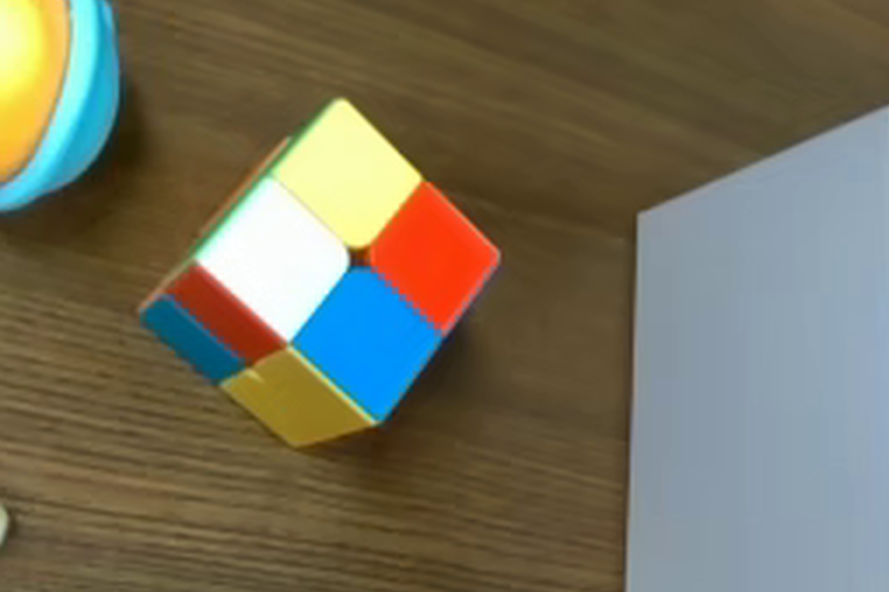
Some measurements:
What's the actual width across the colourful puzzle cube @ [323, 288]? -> 5.1 cm.
